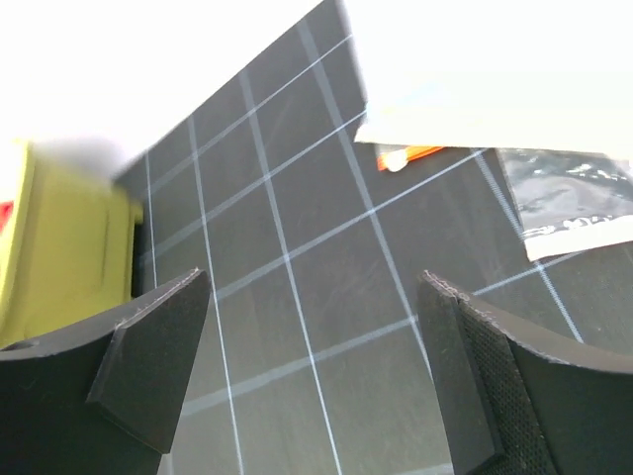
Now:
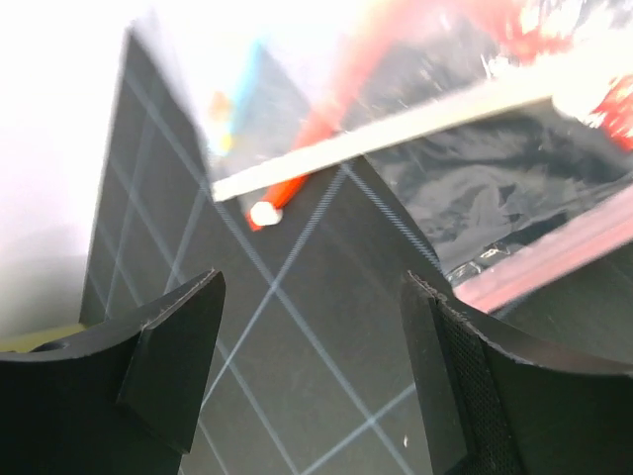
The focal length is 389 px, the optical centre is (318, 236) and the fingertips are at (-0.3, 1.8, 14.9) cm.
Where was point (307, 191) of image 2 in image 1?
[438, 158]
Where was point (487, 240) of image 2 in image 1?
[559, 218]
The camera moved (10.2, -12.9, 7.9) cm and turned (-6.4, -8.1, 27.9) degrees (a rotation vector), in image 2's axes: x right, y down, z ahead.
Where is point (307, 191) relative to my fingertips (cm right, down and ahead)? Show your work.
In image 1: (438, 158)
Lens distortion: small
Without the rotation = (438, 158) rotated by (6.4, 8.1, -27.9) degrees = (438, 42)
Shift in y = 42 - 191 = -149 px
Pixels from centre = 42 - 236 = -194 px
Depth = (focal length · move down - pixels from centre · move ahead) / shift = (389 · (-12.9) - (-194) · 7.9) / (-149) = (-5018.1 - (-1532.6)) / (-149) = -3485.5 / (-149) = 23.4 cm
Right of the camera = (x - centre x) · depth / focal length = (307 - 318) · 23.4 / 389 = -0.7 cm
Down from the camera = (y - centre y) · depth / focal length = (191 - 236) · 23.4 / 389 = -2.7 cm
Offset = (right, down, depth) - fingertips = (-0.7, -2.7, 23.4) - (-0.3, 1.8, 14.9) = (-0.4, -4.5, 8.5) cm
Between the fingers? no
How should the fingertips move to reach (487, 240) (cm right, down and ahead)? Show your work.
In image 1: (559, 218)
Lens distortion: small
Without the rotation = (559, 218) rotated by (6.4, 8.1, -27.9) degrees = (596, 31)
Shift in y = 31 - 240 = -209 px
Pixels from centre = 31 - 236 = -205 px
Depth = (focal length · move down - pixels from centre · move ahead) / shift = (389 · (-12.9) - (-205) · 7.9) / (-209) = (-5018.1 - (-1619.5)) / (-209) = -3398.6 / (-209) = 16.3 cm
Right of the camera = (x - centre x) · depth / focal length = (487 - 318) · 16.3 / 389 = 7.1 cm
Down from the camera = (y - centre y) · depth / focal length = (240 - 236) · 16.3 / 389 = 0.2 cm
Offset = (right, down, depth) - fingertips = (7.1, 0.2, 16.3) - (-0.3, 1.8, 14.9) = (7.4, -1.6, 1.4) cm
Between the fingers? no
